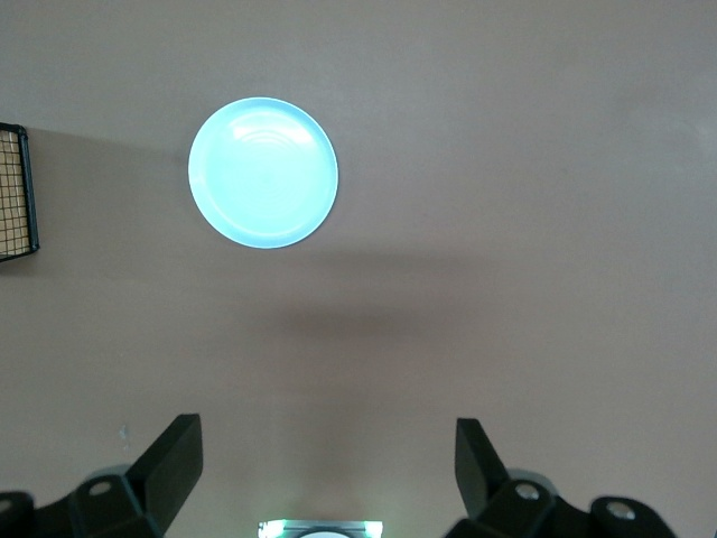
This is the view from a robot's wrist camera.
Along the viewing direction, how far away is point x=247, y=504? Tell me briefly.
Answer: Estimated at 668 millimetres.
What's the distance between point x=599, y=250 and point x=474, y=79? Tell me briefly.
Answer: About 293 millimetres, straight-line.
Depth comparison between point x=618, y=517 and point x=524, y=423: which is farther? Answer in a sentence.
Answer: Point x=524, y=423 is farther.
Which is farther away in this picture, point x=295, y=201 or point x=362, y=508? Answer in a sentence.
Answer: I'd go with point x=362, y=508.
i need the depth for point x=474, y=79
Tell me briefly.
Answer: About 544 millimetres from the camera.
camera to point x=599, y=250 distance pls
Tell me briefly.
Answer: 604 millimetres or so.
Please give distance of point x=295, y=201 from point x=524, y=423. Answer in a sentence.
Answer: They're about 476 millimetres apart.
